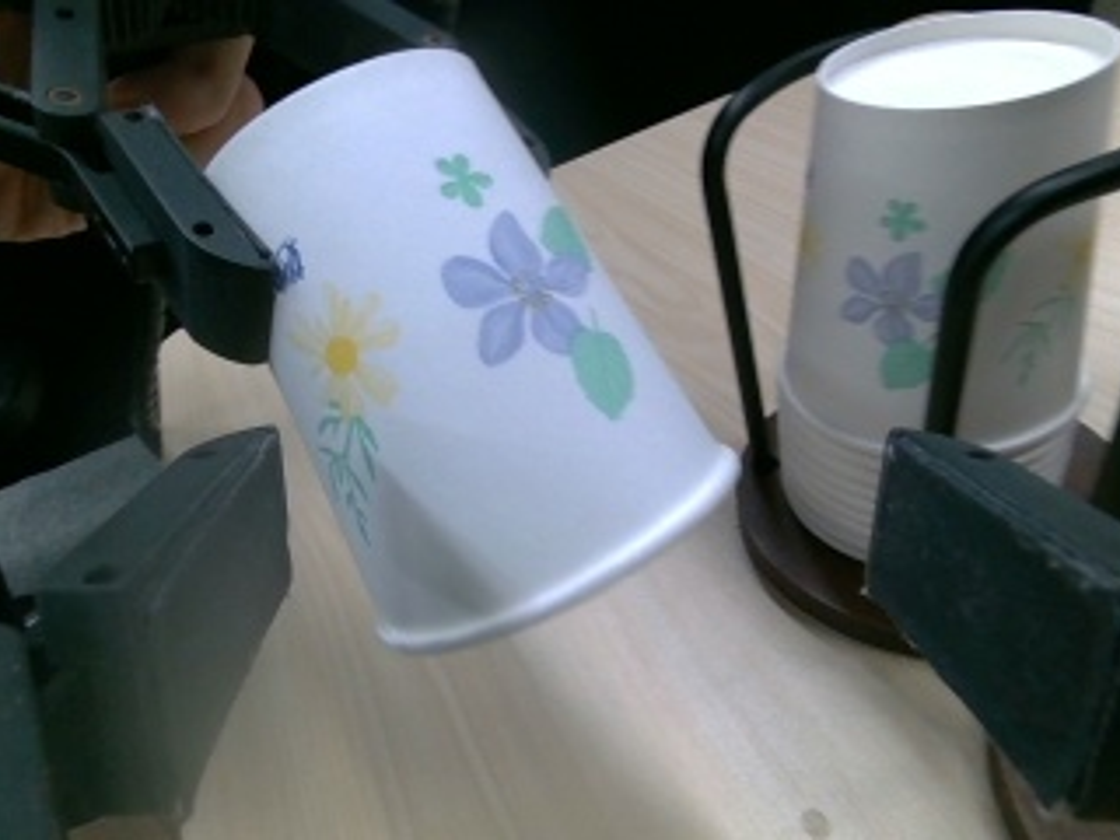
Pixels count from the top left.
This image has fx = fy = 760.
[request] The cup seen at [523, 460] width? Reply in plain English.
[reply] 5.4 cm, roughly.
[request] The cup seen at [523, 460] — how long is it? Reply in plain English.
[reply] It comes to about 8.7 cm.
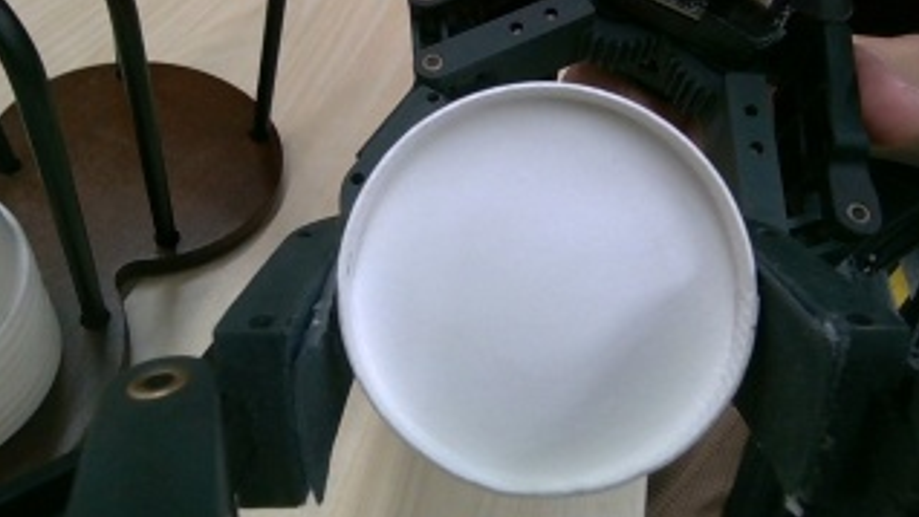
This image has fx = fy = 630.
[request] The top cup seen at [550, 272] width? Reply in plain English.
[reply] 5.3 cm, roughly.
